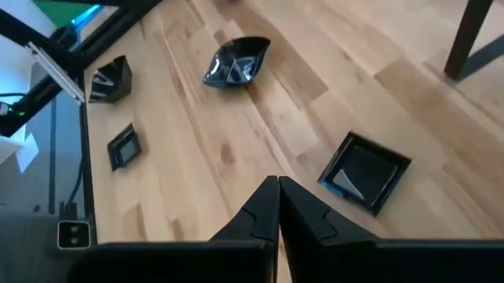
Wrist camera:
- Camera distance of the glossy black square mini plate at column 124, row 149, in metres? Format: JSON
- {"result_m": 0.416}
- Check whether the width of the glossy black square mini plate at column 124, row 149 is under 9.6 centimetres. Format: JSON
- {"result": true}
